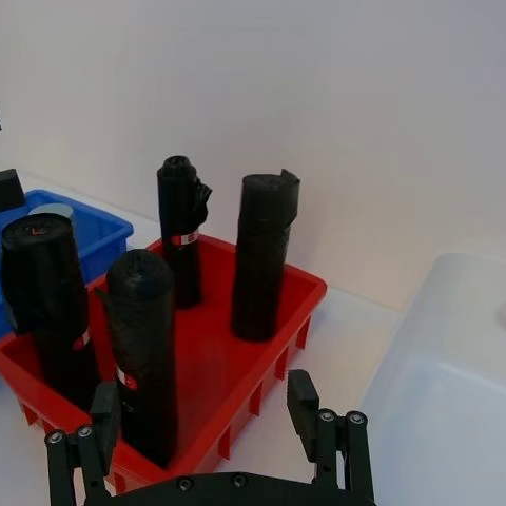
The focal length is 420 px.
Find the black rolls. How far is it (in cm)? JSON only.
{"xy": [144, 349], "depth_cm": 24.0}
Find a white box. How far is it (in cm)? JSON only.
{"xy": [417, 337], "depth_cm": 37.8}
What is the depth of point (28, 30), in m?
0.609
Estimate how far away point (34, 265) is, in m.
0.264
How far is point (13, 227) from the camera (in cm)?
27.7
